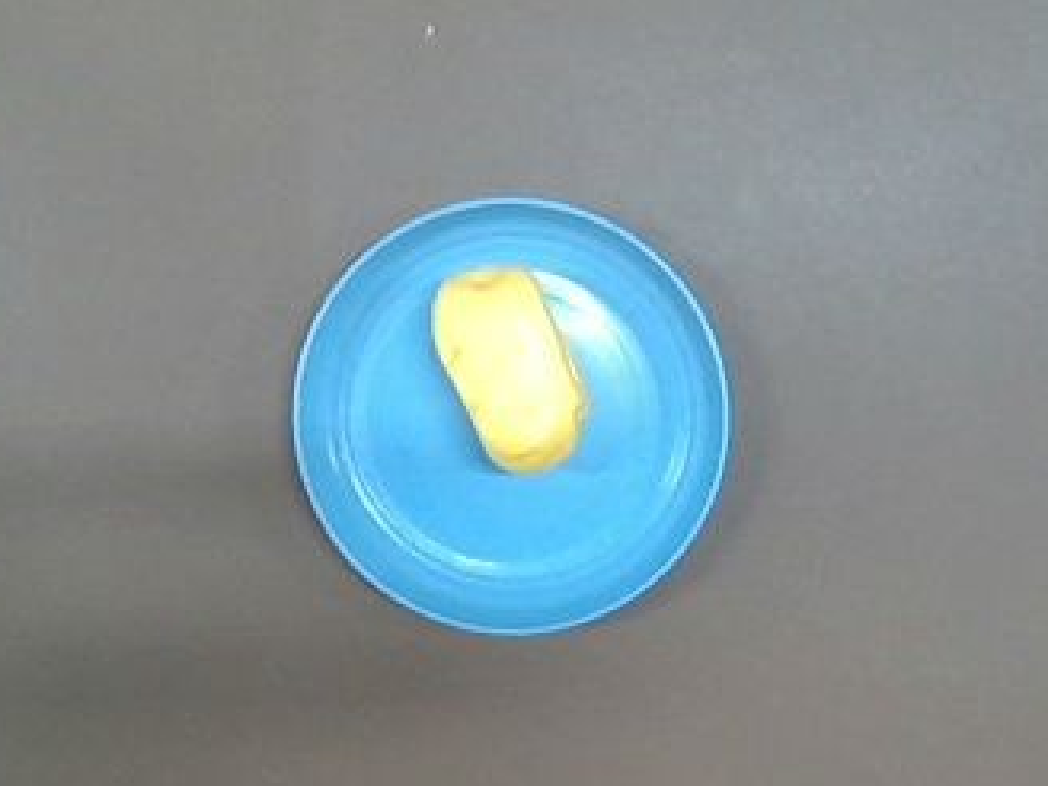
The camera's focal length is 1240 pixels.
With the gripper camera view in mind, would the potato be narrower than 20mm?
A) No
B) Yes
A)
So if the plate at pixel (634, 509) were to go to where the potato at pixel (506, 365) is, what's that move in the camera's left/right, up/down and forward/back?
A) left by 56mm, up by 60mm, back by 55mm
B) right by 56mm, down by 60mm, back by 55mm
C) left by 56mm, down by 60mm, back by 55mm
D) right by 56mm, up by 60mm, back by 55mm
A)
